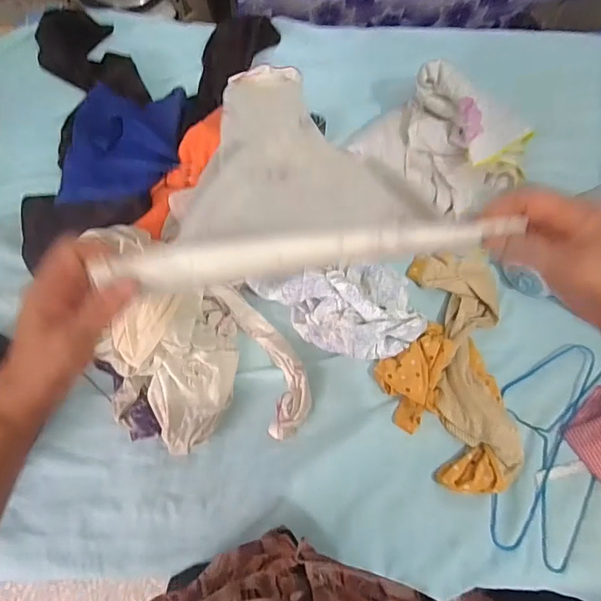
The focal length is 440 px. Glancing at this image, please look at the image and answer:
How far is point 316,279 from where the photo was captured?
0.819 m

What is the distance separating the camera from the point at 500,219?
0.312 metres

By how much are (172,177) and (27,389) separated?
676 millimetres

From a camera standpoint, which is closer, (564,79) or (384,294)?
(384,294)

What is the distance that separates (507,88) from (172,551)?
1287 mm

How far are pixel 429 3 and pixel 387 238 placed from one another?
1593 mm

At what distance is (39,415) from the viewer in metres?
0.289

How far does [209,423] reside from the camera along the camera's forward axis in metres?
0.760

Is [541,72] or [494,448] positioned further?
[541,72]

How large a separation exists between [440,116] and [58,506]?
1011 millimetres

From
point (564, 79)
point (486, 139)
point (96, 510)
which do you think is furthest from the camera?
point (564, 79)

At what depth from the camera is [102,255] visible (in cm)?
28.7

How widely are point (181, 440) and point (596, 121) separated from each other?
3.725 feet

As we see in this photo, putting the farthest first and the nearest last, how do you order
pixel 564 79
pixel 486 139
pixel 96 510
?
1. pixel 564 79
2. pixel 486 139
3. pixel 96 510

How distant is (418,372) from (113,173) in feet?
2.290

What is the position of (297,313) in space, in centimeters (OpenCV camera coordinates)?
(-0.6, 2.6, 87.3)

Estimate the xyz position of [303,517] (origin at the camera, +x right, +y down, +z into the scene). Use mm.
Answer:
(4, 368, 759)

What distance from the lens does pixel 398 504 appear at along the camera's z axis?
0.781 meters

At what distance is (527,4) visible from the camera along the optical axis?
1.515 m

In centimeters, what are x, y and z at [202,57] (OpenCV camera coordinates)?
(-23.8, -58.9, 105.2)

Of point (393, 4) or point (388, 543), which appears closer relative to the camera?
point (388, 543)

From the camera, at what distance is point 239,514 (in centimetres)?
76.2

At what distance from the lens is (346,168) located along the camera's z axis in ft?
1.535
